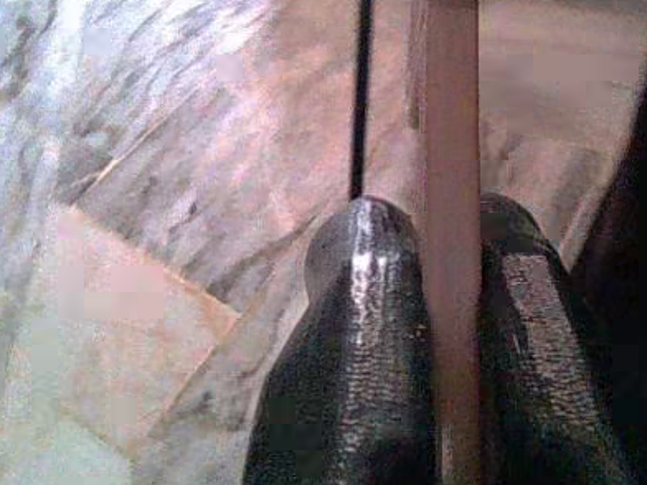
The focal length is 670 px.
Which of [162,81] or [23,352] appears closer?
[23,352]

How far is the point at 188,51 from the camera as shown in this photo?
1.075 meters

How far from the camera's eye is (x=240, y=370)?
81.6 centimetres

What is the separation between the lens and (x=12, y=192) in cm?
95.9

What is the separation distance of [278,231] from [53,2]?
2.025 ft

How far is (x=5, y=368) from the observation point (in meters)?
0.836

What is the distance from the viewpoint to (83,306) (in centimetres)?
86.9

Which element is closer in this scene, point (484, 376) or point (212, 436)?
point (484, 376)

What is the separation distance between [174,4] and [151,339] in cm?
59.9

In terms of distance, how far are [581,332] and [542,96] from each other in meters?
0.996

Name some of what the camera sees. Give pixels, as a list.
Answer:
- pale pink hanger [451, 71]

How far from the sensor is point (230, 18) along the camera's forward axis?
1107mm

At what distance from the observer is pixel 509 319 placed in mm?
66

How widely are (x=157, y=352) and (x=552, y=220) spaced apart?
52.8cm

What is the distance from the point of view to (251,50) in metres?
1.067

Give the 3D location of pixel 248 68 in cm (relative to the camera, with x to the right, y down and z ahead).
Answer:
(-11.7, -27.5, 104.9)

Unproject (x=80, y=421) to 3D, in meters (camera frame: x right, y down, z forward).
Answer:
(-0.272, 0.199, 0.800)

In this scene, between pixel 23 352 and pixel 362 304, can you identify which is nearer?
pixel 362 304
